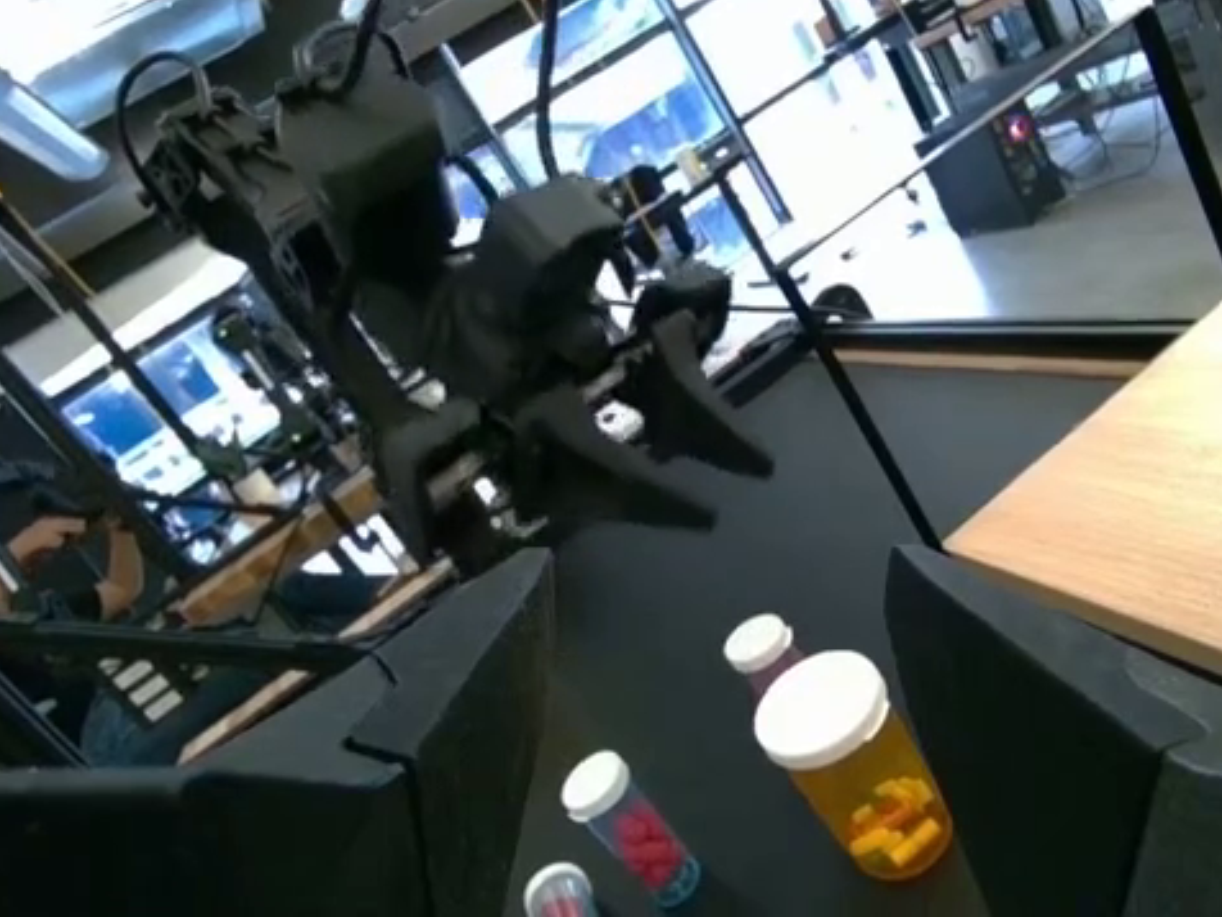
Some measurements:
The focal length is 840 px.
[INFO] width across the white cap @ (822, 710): 4.3 centimeters
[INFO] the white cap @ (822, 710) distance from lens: 26.3 centimeters
